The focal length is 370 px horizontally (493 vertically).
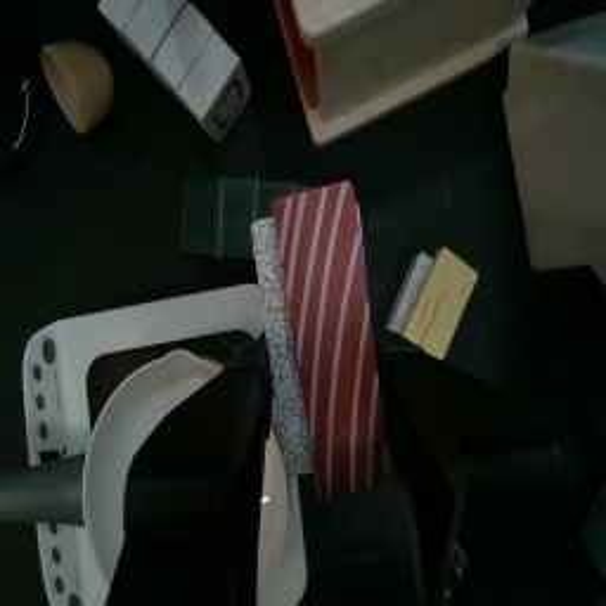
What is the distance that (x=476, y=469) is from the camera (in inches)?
2.81

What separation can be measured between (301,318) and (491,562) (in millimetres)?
71

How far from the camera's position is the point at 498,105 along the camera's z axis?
311 mm

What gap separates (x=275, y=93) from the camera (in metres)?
0.324

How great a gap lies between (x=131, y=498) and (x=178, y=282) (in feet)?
0.855

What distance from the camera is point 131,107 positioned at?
1.089 feet

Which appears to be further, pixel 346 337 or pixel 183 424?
pixel 346 337

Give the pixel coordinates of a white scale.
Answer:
(60, 401)

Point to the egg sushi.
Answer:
(436, 297)

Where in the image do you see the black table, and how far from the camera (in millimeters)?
(143, 226), 323 millimeters

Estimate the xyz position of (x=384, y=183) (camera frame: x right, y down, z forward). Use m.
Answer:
(0.069, -0.076, 0.310)

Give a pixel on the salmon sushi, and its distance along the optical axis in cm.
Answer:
(320,320), 11.9 cm

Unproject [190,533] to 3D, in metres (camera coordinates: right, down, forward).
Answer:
(-0.021, 0.033, 0.070)

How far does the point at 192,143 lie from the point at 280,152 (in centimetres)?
7.8

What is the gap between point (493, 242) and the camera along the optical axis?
30.1 centimetres

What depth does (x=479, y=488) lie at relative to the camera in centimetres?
7.1

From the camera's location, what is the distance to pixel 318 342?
119 mm

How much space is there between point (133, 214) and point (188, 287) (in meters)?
0.070

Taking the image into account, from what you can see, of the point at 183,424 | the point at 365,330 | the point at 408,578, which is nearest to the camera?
the point at 183,424

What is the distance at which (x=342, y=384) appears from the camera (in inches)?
4.68

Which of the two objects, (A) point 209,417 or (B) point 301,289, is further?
(B) point 301,289
